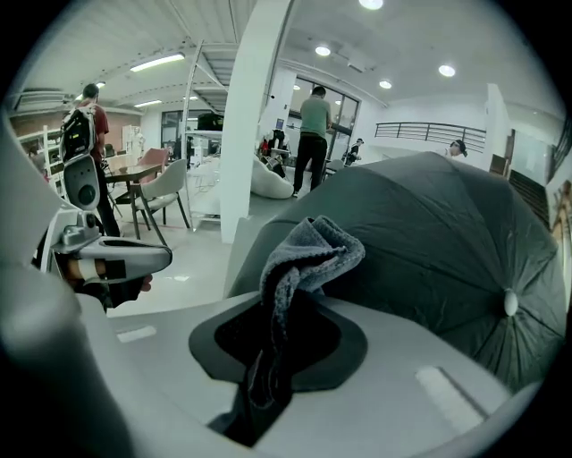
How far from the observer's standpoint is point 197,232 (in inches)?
51.75

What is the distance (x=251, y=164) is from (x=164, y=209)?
120.0 cm

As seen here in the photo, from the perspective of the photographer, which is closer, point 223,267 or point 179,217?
point 223,267

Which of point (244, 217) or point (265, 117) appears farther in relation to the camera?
point (265, 117)

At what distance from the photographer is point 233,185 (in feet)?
3.394

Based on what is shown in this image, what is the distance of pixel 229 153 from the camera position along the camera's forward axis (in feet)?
2.988

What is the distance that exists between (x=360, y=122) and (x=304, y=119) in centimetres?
586.2

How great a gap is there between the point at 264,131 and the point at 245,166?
4881 mm

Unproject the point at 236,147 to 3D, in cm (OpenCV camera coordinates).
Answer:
(-36.2, -58.5, 89.9)

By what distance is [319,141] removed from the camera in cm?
157.1

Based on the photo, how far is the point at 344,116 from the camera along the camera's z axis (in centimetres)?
511.1

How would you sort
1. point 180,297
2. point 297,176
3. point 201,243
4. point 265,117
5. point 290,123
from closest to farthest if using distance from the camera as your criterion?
point 180,297, point 201,243, point 297,176, point 265,117, point 290,123

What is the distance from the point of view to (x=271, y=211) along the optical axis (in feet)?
4.688

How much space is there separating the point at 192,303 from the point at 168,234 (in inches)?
34.54

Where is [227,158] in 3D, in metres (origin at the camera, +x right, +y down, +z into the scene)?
(-0.438, -0.509, 0.929)

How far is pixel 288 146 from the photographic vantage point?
17.349ft

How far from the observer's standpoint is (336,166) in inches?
114.80

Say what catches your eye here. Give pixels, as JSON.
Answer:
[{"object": "open dark umbrella", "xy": [430, 233]}]
